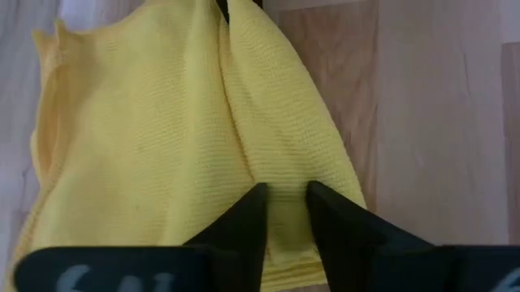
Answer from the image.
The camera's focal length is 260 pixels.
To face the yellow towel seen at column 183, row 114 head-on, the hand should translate 5.2 cm to the left and 2.5 cm up.
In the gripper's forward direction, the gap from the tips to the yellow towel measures 4.1 cm.
